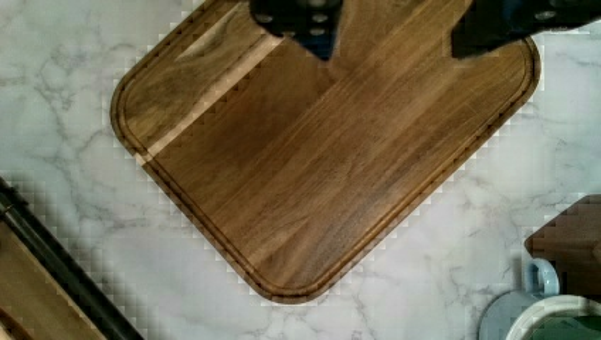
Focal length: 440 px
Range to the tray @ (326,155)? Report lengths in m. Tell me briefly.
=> Estimated at 0.454 m.
